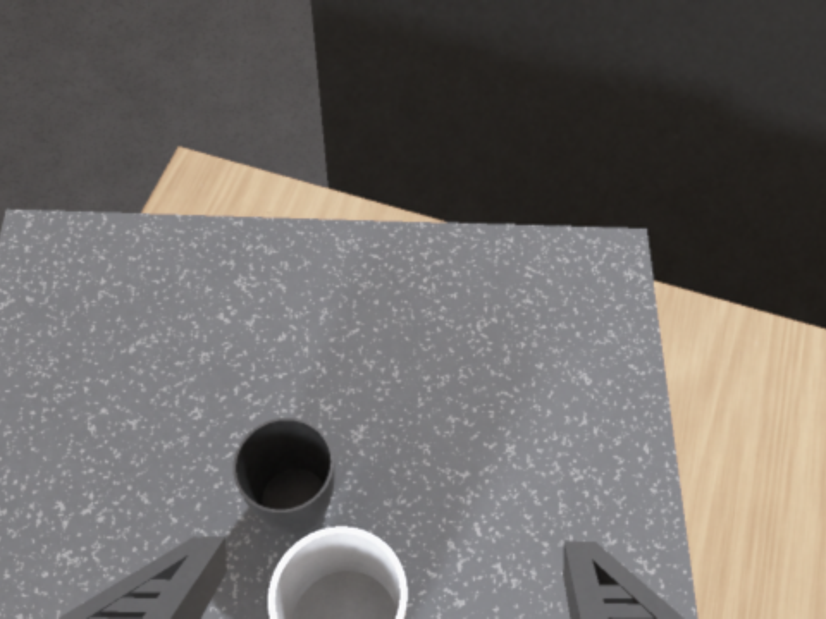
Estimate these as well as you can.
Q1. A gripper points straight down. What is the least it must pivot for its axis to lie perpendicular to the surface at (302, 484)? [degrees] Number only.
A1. 0

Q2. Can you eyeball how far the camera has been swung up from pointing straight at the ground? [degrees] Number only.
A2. 28

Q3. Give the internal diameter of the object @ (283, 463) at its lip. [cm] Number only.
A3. 4.5

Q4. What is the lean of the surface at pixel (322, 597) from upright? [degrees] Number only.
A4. 90

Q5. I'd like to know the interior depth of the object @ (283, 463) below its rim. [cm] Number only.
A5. 5.9

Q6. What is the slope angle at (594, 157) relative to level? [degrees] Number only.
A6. 90

